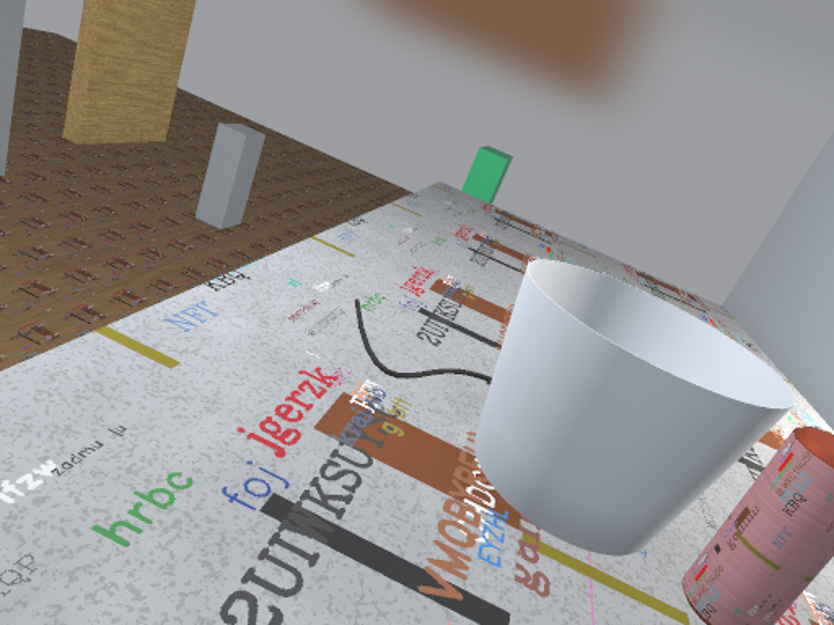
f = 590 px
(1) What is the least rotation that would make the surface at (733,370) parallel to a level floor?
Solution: 82 degrees
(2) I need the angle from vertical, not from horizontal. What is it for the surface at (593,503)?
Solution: 9 degrees
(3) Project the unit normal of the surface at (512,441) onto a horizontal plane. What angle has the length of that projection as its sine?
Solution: 81 degrees
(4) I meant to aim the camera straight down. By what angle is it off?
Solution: 69 degrees
